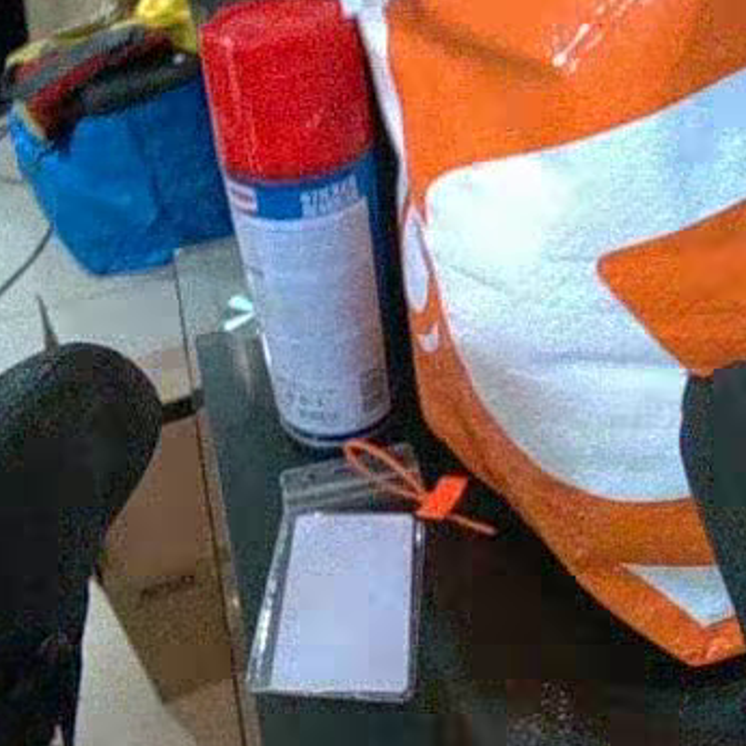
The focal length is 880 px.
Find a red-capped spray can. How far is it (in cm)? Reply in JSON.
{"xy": [283, 54], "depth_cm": 28.6}
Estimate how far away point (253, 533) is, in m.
0.375
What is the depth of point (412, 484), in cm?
37.0
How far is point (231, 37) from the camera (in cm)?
28.9
